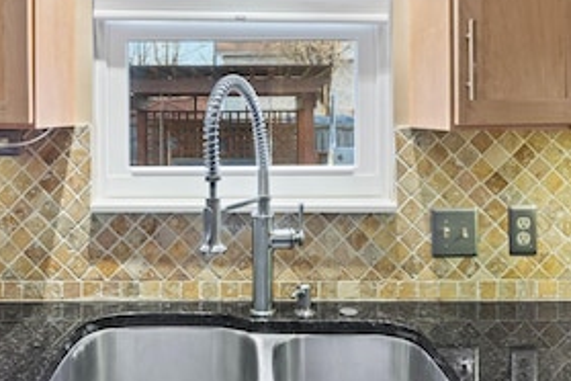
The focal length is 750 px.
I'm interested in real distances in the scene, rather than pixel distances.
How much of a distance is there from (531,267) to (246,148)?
2.46ft

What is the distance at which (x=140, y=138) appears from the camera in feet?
6.22

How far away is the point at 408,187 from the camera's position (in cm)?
186

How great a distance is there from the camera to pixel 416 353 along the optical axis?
1.68 metres

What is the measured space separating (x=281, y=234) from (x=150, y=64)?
557mm

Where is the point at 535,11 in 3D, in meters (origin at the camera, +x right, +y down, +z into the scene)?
(0.49, -0.35, 1.48)

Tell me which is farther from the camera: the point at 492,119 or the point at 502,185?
the point at 502,185

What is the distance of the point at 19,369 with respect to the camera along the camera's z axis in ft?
4.57

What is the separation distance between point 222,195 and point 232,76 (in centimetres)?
37

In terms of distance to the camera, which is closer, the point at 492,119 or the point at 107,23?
the point at 492,119

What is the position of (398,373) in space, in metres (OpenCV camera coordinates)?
(0.25, 0.40, 1.73)

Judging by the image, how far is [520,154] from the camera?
1.84 m

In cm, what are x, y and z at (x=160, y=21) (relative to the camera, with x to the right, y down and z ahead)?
(-31, -42, 183)

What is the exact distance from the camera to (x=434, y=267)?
1.88 m

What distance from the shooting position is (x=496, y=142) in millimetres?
1841

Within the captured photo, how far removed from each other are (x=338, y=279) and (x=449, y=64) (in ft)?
2.04

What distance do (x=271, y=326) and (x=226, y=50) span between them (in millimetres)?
690

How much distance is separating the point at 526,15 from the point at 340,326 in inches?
30.7

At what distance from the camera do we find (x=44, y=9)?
1.52m

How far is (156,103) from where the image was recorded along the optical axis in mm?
1893
